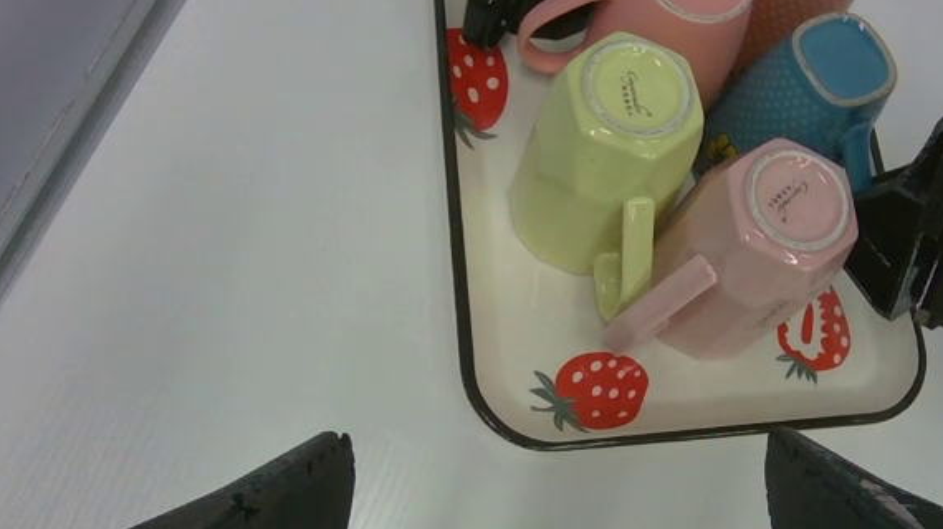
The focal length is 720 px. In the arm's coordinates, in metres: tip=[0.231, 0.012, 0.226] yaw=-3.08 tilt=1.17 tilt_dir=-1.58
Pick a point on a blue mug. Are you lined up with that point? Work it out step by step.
Blue mug: pixel (809, 93)
Where the gripper would land if lowered straight down: (486, 515)
Offset right in the image ≈ 0.140 m
Offset up in the image ≈ 0.186 m
Image right, in the arm's axes = (cos(yaw), sin(yaw)) = (cos(-3.08), sin(-3.08)) = (-0.998, -0.062)
Image up, in the arm's axes = (-sin(yaw), cos(yaw)) = (0.062, -0.998)
Move = offset right × image right + offset up × image up = 0.140 × (-0.998, -0.062) + 0.186 × (0.062, -0.998) = (-0.128, -0.194) m
New position = tip + move = (0.231, 0.012) + (-0.128, -0.194) = (0.103, -0.182) m
Distance to move = √((-0.128)² + (-0.194)²) = 0.232 m
Lined up (within 0.02 m)? 0.232 ≥ 0.02, so no
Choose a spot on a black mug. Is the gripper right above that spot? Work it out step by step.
Black mug: pixel (498, 14)
Where the gripper would land if lowered straight down: (486, 515)
Offset right in the image ≈ -0.002 m
Offset up in the image ≈ 0.261 m
Image right, in the arm's axes = (cos(yaw), sin(yaw)) = (cos(-3.08), sin(-3.08)) = (-0.998, -0.062)
Image up, in the arm's axes = (-sin(yaw), cos(yaw)) = (0.062, -0.998)
Move = offset right × image right + offset up × image up = -0.002 × (-0.998, -0.062) + 0.261 × (0.062, -0.998) = (0.018, -0.260) m
New position = tip + move = (0.231, 0.012) + (0.018, -0.260) = (0.249, -0.248) m
Distance to move = √(0.018² + (-0.260)²) = 0.261 m
Lined up (within 0.02 m)? 0.261 ≥ 0.02, so no
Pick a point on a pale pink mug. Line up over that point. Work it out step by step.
Pale pink mug: pixel (674, 0)
Where the gripper would land if lowered straight down: (486, 515)
Offset right in the image ≈ 0.074 m
Offset up in the image ≈ 0.224 m
Image right, in the arm's axes = (cos(yaw), sin(yaw)) = (cos(-3.08), sin(-3.08)) = (-0.998, -0.062)
Image up, in the arm's axes = (-sin(yaw), cos(yaw)) = (0.062, -0.998)
Move = offset right × image right + offset up × image up = 0.074 × (-0.998, -0.062) + 0.224 × (0.062, -0.998) = (-0.060, -0.228) m
New position = tip + move = (0.231, 0.012) + (-0.060, -0.228) = (0.171, -0.216) m
Distance to move = √((-0.060)² + (-0.228)²) = 0.236 m
Lined up before moving (within 0.02 m)? 0.236 ≥ 0.02, so no
